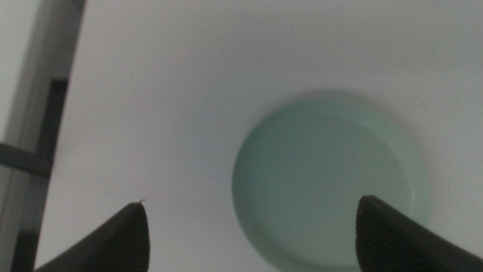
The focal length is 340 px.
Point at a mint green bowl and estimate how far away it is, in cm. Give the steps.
Position in the image: (326, 154)
Edge pixels: (248, 238), (401, 130)
Size in the image = sqrt((401 - 248)^2 + (238 - 130)^2) = 187 px
Physical size ≈ 18.7 cm
Depth = focal length * physical size / size in the image = 340 * 18.7 / 187 = 34.0 cm
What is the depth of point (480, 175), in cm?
33.7
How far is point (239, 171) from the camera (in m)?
0.347
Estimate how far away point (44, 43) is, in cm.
41.0
